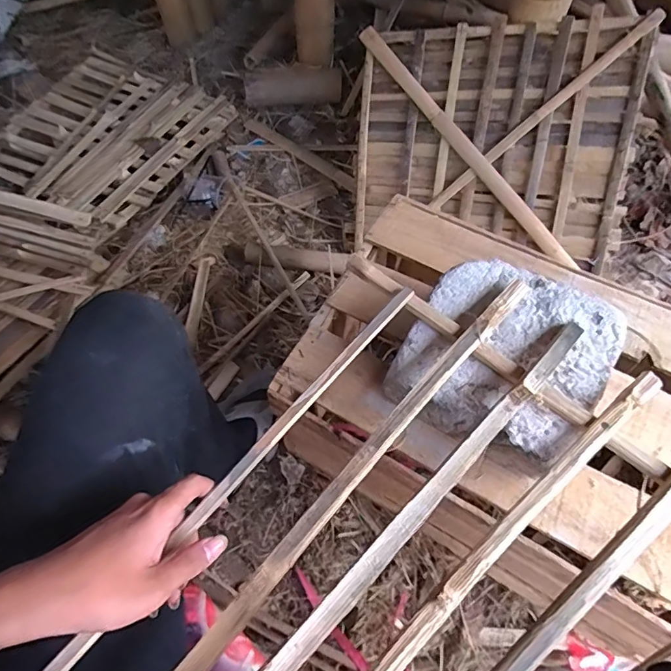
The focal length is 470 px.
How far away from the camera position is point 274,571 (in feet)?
1.221

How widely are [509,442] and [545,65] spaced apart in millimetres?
774

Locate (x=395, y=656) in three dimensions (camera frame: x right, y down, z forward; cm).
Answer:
(4.4, 24.1, 36.5)

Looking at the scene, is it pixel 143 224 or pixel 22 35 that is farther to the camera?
pixel 22 35

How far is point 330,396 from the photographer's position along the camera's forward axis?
564 mm

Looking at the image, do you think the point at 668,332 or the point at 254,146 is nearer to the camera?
the point at 668,332

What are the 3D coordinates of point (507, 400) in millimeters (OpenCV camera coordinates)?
(157, 59, 441)

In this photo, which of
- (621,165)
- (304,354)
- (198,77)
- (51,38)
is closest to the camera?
(304,354)

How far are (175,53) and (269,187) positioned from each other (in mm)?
718

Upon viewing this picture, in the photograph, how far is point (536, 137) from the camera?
0.904 m

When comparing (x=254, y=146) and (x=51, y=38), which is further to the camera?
(x=51, y=38)

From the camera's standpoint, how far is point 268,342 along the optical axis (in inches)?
38.64

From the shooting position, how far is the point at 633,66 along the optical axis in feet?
2.765

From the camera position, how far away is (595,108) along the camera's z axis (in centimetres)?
87.8

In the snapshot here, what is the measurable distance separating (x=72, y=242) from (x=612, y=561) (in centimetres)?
97.0

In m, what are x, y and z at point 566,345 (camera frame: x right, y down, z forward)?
(0.228, 0.009, 0.477)

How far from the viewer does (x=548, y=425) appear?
0.462m

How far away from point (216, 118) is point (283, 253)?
482 millimetres

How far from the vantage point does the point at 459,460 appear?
0.411 meters

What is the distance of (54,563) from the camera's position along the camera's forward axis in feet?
0.983

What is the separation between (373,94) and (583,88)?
0.399 meters

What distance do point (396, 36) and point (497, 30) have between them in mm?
201

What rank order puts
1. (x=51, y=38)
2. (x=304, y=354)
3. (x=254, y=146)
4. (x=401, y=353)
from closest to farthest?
1. (x=401, y=353)
2. (x=304, y=354)
3. (x=254, y=146)
4. (x=51, y=38)
